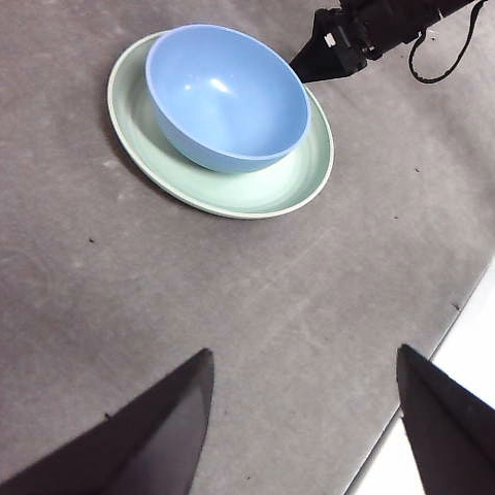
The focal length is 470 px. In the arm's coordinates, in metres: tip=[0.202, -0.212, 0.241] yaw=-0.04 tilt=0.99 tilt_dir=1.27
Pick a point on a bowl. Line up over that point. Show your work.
Bowl: pixel (227, 98)
Going straight down, the gripper lands at: (181, 475)
Offset right in the image ≈ -0.007 m, ignoring height (the point only appears right of the landing spot because of the viewpoint)
Offset up in the image ≈ 0.321 m
Image right, in the arm's axes = (cos(yaw), sin(yaw)) = (cos(-0.04), sin(-0.04)) = (0.999, -0.040)
Image up, in the arm's axes = (-sin(yaw), cos(yaw)) = (0.040, 0.999)
Move = offset right * image right + offset up * image up = -0.007 * (0.999, -0.040) + 0.321 * (0.040, 0.999) = (0.006, 0.321) m
Goal = tip + move = (0.202, -0.212) + (0.006, 0.321) = (0.208, 0.109) m
Length of the move = sqrt(0.006^2 + 0.321^2) = 0.321 m
Lined up already (within 0.02 m)? 0.321 >= 0.02, so no
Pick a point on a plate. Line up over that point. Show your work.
Plate: pixel (279, 192)
Going straight down, the gripper lands at: (181, 475)
Offset right in the image ≈ 0.052 m
Offset up in the image ≈ 0.233 m
Image right, in the arm's axes = (cos(yaw), sin(yaw)) = (cos(-0.04), sin(-0.04)) = (0.999, -0.040)
Image up, in the arm's axes = (-sin(yaw), cos(yaw)) = (0.040, 0.999)
Move = offset right * image right + offset up * image up = 0.052 * (0.999, -0.040) + 0.233 * (0.040, 0.999) = (0.061, 0.231) m
Goal = tip + move = (0.202, -0.212) + (0.061, 0.231) = (0.263, 0.019) m
Length of the move = sqrt(0.061^2 + 0.231^2) = 0.239 m
Lined up already (within 0.02 m)? 0.239 >= 0.02, so no
